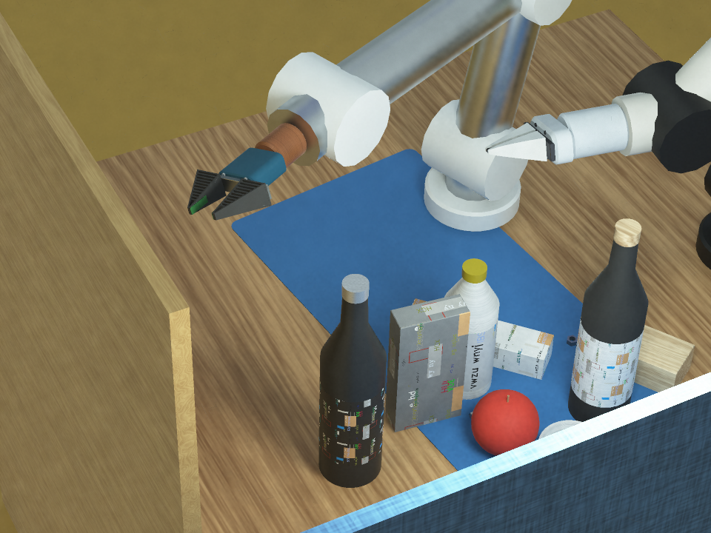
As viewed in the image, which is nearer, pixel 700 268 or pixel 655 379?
pixel 655 379

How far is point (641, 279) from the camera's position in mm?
2435

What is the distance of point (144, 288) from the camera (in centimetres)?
169.4

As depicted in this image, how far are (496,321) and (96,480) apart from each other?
1.713 feet

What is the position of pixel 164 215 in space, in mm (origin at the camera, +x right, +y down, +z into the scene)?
(-266, -70, 2508)

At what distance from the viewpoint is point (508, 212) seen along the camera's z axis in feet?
8.18

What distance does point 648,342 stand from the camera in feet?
7.49

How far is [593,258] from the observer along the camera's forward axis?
246.3 centimetres

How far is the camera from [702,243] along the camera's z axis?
8.023 feet

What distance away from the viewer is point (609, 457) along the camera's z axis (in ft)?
5.51

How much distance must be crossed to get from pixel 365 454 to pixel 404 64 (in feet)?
1.56

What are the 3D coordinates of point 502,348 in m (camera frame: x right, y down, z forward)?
(0.185, 0.103, 2.279)

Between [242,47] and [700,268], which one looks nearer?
[700,268]

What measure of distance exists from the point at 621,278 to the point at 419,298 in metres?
0.38

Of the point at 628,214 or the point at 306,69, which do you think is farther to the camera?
the point at 628,214

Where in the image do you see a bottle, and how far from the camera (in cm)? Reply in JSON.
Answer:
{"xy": [352, 393], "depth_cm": 204.4}

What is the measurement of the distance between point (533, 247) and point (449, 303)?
0.38m

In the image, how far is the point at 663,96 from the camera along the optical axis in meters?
2.18
